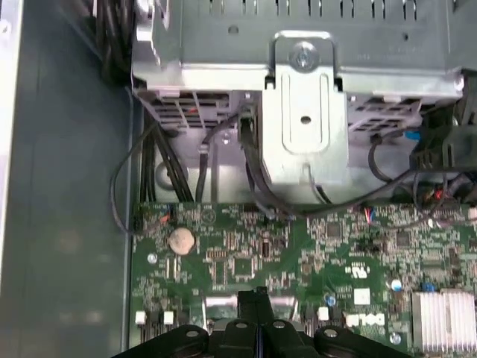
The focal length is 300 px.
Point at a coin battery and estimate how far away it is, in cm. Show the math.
Position in the image: (180, 239)
Endpoints: (172, 231), (191, 250)
Size in the image = √((191 - 172)² + (250 - 231)²) = 27 px
Real size ≈ 2.0 cm
Distance = focal length × real size / size in the image = 300 × 2.0 / 27 = 22.2 cm
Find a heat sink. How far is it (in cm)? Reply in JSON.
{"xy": [443, 317], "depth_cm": 22.9}
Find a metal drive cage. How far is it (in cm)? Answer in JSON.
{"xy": [305, 112], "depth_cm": 16.4}
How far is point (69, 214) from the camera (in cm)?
14.7
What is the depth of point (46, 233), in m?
0.127
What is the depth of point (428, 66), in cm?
17.0
